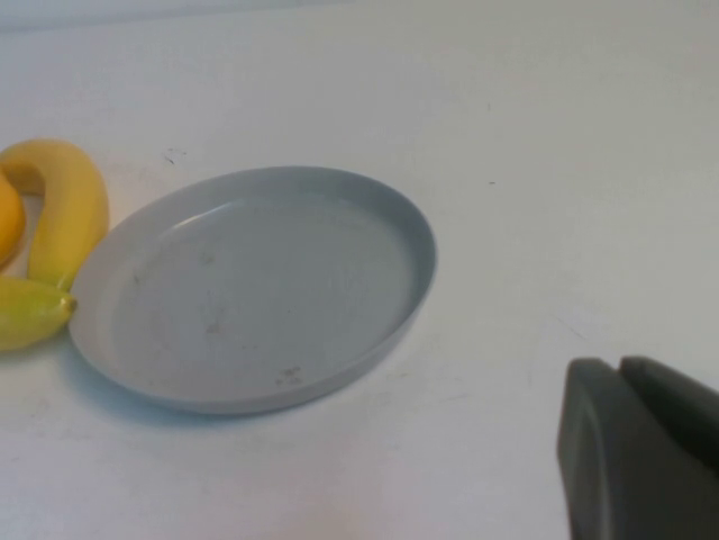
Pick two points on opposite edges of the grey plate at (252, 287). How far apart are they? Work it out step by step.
True size: about 18.7 cm
Edge pixels: (69, 328), (435, 255)
Apparent size = sqrt((435 - 69)^2 + (328 - 255)^2) = 373 px
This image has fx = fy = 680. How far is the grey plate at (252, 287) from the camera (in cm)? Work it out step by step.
Depth = focal length * true size / apparent size = 680 * 18.7 / 373 = 34.1 cm
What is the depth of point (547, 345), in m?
0.315
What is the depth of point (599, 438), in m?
0.096
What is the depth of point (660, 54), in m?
0.544
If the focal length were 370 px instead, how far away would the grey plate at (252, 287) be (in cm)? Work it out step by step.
Depth = focal length * true size / apparent size = 370 * 18.7 / 373 = 18.5 cm
